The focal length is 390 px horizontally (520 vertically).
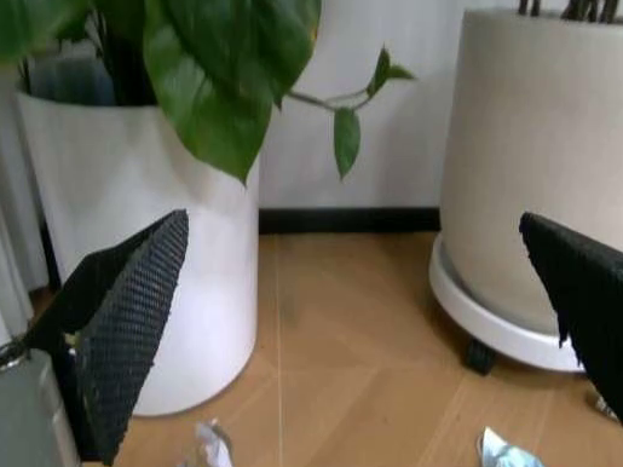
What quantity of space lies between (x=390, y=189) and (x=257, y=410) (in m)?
0.65

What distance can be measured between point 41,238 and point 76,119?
0.51 m

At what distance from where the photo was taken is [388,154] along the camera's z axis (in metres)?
1.12

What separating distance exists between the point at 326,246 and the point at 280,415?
476 millimetres

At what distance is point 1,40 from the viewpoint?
11.30 inches

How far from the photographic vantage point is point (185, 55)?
44.6 centimetres

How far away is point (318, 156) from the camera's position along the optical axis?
110.3cm

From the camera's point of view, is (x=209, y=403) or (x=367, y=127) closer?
(x=209, y=403)

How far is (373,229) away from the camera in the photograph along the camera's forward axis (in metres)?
1.19

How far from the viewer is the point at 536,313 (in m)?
0.71

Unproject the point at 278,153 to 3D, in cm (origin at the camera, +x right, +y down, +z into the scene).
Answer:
(-8.9, -16.7, 108.6)

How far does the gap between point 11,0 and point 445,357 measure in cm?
80.8

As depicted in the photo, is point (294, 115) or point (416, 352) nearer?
point (416, 352)

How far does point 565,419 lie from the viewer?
0.72 m

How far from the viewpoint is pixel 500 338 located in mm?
741

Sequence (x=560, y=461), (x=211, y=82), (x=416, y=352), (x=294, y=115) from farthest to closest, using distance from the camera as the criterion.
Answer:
(x=294, y=115)
(x=416, y=352)
(x=560, y=461)
(x=211, y=82)

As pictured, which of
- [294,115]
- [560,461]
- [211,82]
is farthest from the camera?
[294,115]

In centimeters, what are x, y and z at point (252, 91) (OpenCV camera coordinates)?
(-6.9, -12.5, 45.8)

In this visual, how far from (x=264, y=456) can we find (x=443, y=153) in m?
0.81

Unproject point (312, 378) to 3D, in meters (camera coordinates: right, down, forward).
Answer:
(0.004, 0.211, 0.773)

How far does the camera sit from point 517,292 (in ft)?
2.34

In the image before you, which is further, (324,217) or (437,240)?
(324,217)

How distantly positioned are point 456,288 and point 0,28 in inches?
30.40
